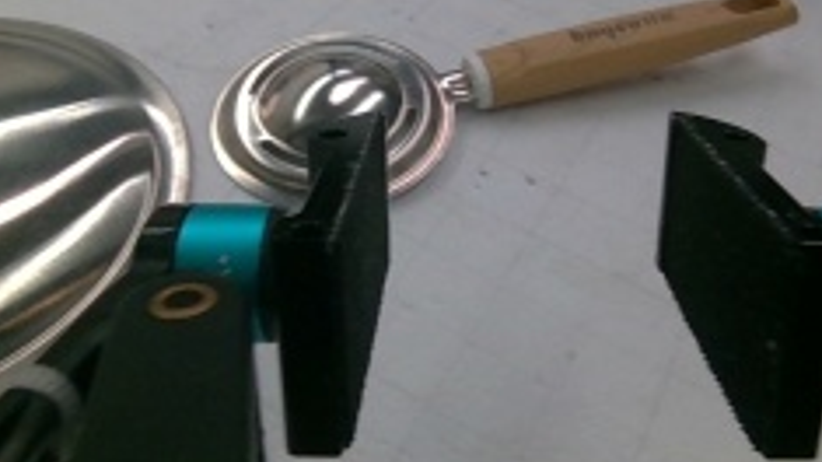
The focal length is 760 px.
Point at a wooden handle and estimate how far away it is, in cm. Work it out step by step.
Pixel: (561, 61)
Endpoints: (625, 17), (639, 71)
Size in pixels = √((639 − 625)² + (71 − 17)²) = 56 px
Real size ≈ 1.9 cm
Depth = focal length × real size / size in pixels = 760 × 1.9 / 56 = 25.8 cm
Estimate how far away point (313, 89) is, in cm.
24.7
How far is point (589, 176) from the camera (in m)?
0.236
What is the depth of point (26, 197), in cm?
19.7
